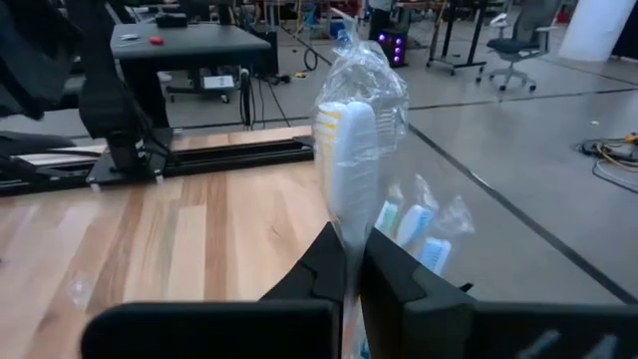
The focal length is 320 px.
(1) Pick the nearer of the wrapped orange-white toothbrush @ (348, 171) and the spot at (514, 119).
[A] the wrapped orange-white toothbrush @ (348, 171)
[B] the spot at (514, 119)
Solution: [A]
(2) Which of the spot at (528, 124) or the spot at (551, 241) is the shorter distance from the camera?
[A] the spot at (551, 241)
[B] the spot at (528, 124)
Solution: [A]
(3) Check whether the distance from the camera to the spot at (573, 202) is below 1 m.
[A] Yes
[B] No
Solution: [B]
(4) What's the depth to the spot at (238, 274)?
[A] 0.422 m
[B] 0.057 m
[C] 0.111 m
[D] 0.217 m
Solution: [A]
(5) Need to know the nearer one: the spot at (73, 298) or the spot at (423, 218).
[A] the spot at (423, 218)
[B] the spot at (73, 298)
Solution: [A]
